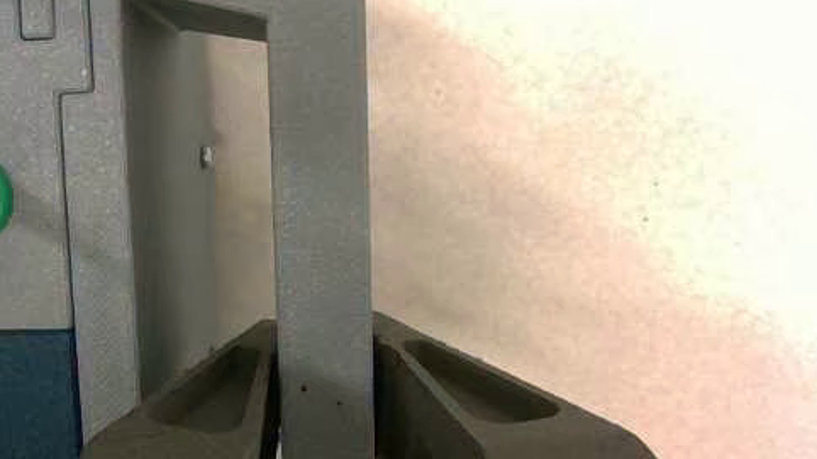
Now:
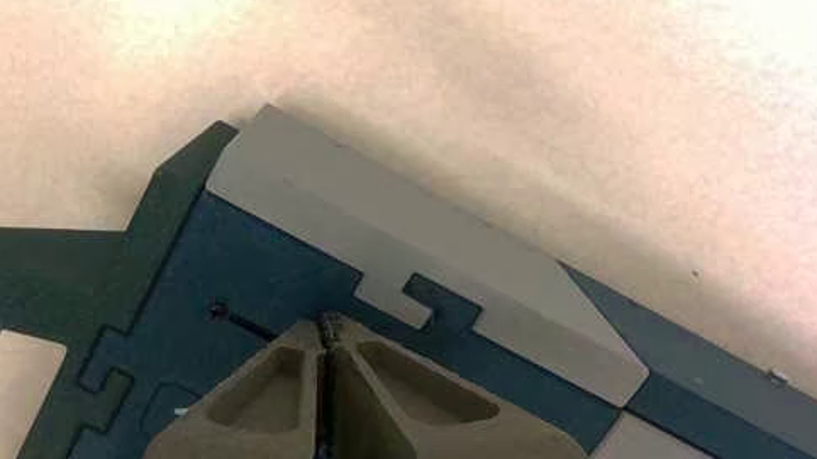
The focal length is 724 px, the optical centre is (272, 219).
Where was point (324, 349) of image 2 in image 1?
on the gripper
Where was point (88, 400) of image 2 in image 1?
moved
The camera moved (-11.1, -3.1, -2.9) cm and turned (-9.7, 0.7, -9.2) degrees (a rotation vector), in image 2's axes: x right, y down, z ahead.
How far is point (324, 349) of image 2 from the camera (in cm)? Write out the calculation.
Match in image 1: it moves with the camera, so can't triangulate
Depth ≈ 12.6 cm
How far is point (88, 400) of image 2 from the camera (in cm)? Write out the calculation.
Match in image 1: it moved, so can't triangulate
Depth ≈ 16.3 cm
